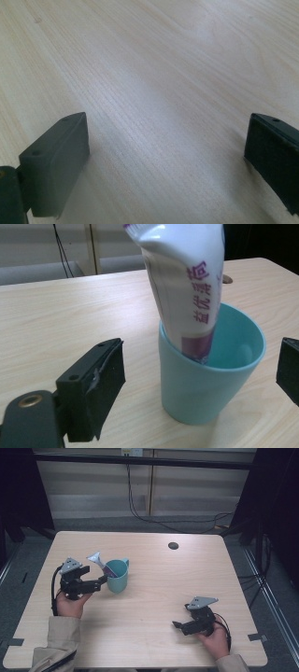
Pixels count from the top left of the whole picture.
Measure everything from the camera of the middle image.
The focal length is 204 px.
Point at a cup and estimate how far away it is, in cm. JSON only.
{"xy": [209, 375], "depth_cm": 13.7}
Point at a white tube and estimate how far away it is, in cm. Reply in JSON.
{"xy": [185, 284], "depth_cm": 8.0}
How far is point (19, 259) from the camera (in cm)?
109.1
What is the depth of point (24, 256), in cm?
109.5
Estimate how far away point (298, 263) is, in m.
1.110
